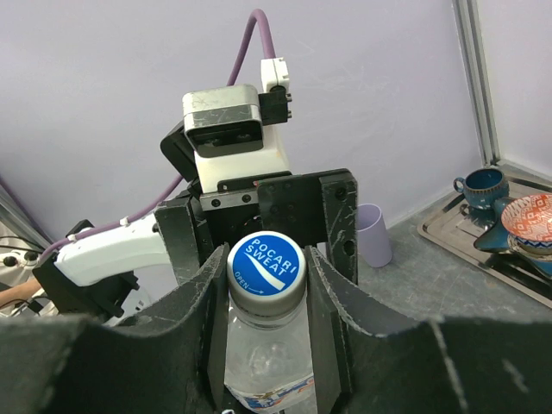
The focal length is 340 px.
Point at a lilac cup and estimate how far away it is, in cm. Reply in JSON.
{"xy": [373, 236], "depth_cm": 69.5}
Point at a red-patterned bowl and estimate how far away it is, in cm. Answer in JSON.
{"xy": [526, 217], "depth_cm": 62.1}
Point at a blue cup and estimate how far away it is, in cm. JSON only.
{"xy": [486, 185], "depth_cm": 73.6}
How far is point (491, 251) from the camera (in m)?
0.626
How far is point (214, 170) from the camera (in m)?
0.222
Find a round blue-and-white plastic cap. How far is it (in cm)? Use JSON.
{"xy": [267, 282], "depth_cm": 12.0}
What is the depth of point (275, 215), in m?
0.213
